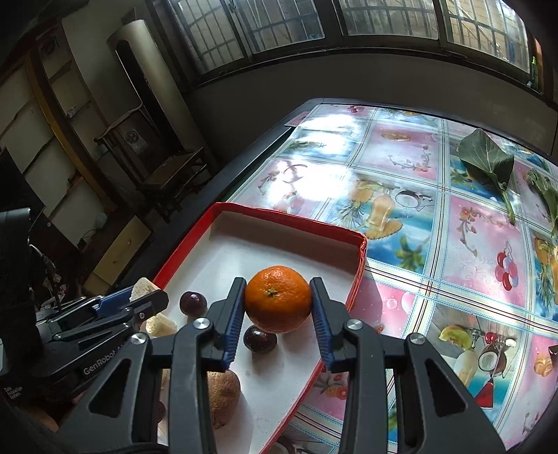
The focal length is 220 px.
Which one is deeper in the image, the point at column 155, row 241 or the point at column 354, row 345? the point at column 155, row 241
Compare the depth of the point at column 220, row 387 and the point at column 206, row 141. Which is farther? the point at column 206, row 141
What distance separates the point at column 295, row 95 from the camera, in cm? 108.6 cm
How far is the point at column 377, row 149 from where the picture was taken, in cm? 29.7 cm
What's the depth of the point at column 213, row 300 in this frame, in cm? 21.0 cm
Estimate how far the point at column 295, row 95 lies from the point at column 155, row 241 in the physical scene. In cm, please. 116.7 cm
